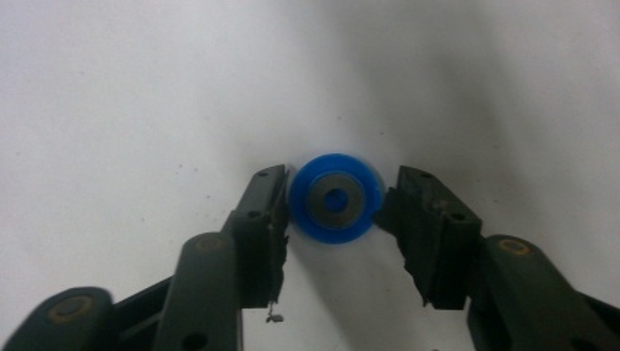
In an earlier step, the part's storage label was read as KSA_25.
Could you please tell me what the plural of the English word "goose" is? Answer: The plural of "goose" is "geese".
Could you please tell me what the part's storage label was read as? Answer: The part's storage label was read as KSA_25.
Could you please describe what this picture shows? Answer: A dark two-fingered gripper is positioned around a small blue round object with a grey ring in its centre, over a plain pale surface.
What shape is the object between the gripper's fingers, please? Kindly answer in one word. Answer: Round
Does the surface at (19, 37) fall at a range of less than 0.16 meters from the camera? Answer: Yes
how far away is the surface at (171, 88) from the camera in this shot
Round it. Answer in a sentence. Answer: The camera is 0.10 meters from the surface at (171, 88).
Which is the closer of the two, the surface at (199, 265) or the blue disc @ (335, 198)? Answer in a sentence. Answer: I'd say the surface at (199, 265).
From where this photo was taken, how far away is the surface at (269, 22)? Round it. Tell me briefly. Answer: Depth: 0.10 meters.
